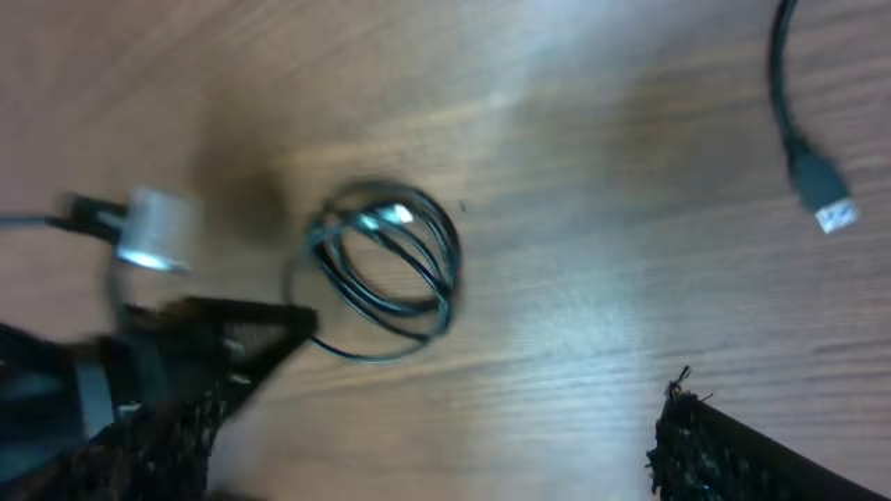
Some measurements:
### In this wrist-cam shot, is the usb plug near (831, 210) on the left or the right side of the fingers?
right

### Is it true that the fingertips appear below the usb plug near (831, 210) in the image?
yes

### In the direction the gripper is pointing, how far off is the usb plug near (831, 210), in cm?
12.4

